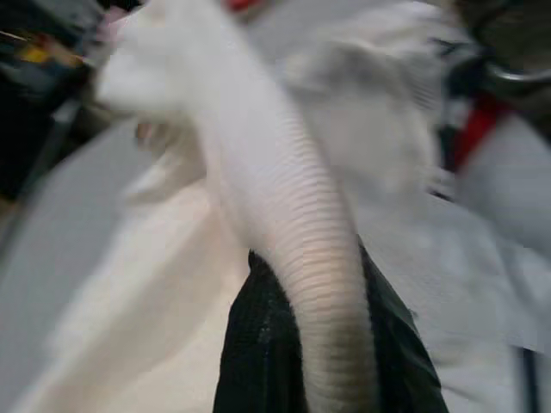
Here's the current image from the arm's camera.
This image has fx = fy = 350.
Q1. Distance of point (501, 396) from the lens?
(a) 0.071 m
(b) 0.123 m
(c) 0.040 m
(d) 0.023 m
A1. b

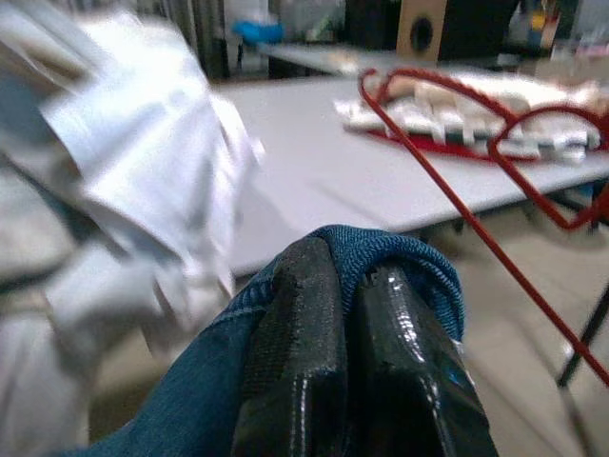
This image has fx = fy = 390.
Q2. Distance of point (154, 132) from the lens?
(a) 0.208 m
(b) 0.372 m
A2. a

